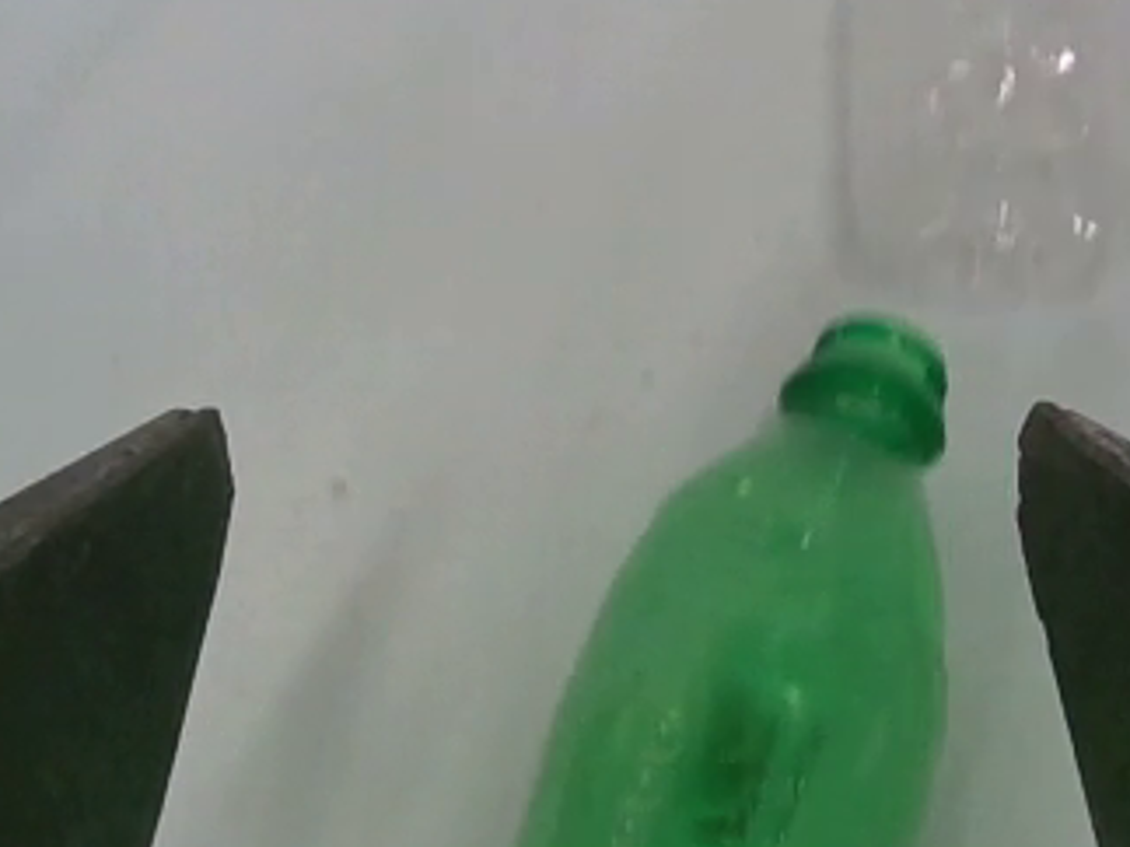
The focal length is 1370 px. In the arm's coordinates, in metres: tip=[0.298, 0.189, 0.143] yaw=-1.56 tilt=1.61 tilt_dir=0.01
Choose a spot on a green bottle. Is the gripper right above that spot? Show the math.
Green bottle: pixel (687, 740)
Where the gripper would land: (707, 768)
Error right in the picture ≈ -0.003 m
Error up in the picture ≈ 0.005 m
Picture right, in the arm's axes = (cos(yaw), sin(yaw)) = (cos(-1.56), sin(-1.56)) = (0.011, -1.000)
Picture up, in the arm's axes = (-sin(yaw), cos(yaw)) = (1.000, 0.011)
Move = error right × picture right + error up × picture up = -0.003 × (0.011, -1.000) + 0.005 × (1.000, 0.011) = (0.005, 0.003) m
Goal = tip + move = (0.298, 0.189) + (0.005, 0.003) = (0.303, 0.192) m
Length of the move = √(0.005² + 0.003²) = 0.006 m
Lined up (within 0.02 m)? 0.006 < 0.02, so yes
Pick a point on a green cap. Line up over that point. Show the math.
Green cap: pixel (872, 379)
Where the gripper would land: (707, 768)
Error right in the picture ≈ 0.034 m
Error up in the picture ≈ 0.072 m
Picture right, in the arm's axes = (cos(yaw), sin(yaw)) = (cos(-1.56), sin(-1.56)) = (0.011, -1.000)
Picture up, in the arm's axes = (-sin(yaw), cos(yaw)) = (1.000, 0.011)
Move = error right × picture right + error up × picture up = 0.034 × (0.011, -1.000) + 0.072 × (1.000, 0.011) = (0.072, -0.033) m
Goal = tip + move = (0.298, 0.189) + (0.072, -0.033) = (0.370, 0.156) m
Length of the move = √(0.072² + (-0.033)²) = 0.079 m
Already lined up (within 0.02 m)? 0.079 ≥ 0.02, so no
